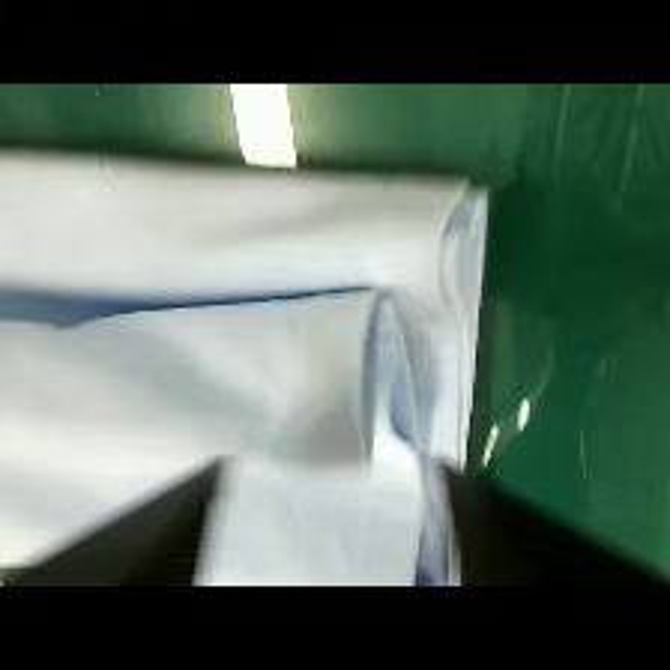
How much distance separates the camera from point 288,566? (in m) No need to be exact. I'd say 0.30 metres.
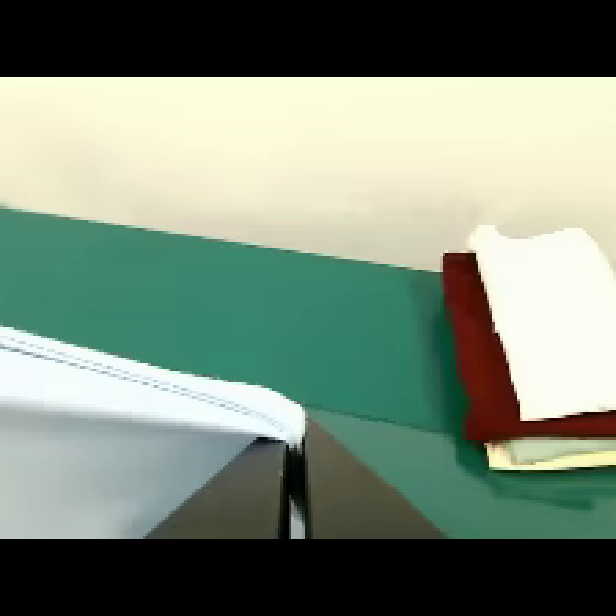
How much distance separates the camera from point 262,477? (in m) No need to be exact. I'd say 0.13 metres.
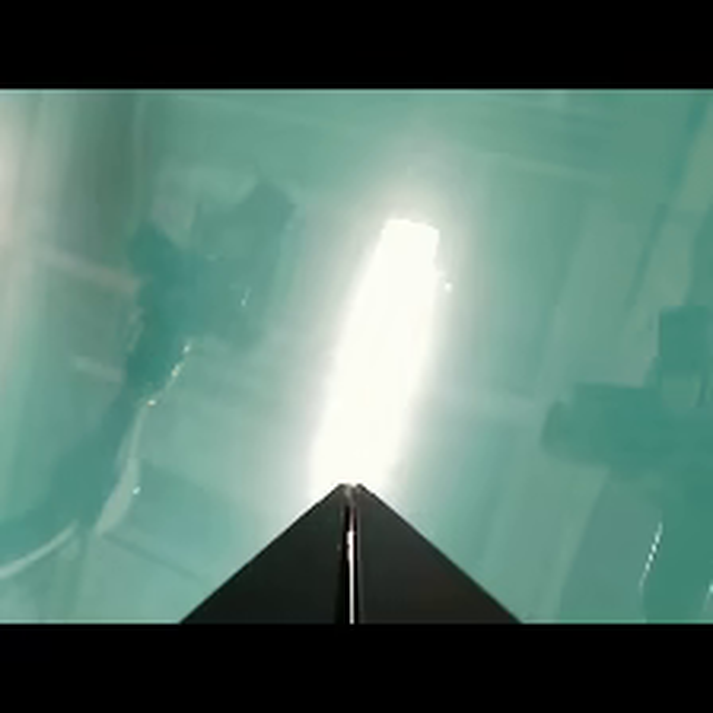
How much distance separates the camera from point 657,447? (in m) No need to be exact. I'd say 0.32 metres.
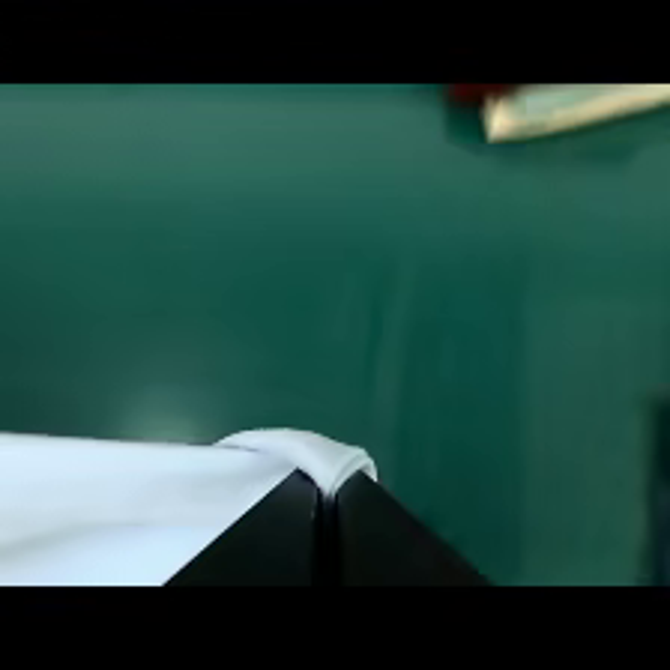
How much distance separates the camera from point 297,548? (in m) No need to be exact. I'd say 0.12 metres.
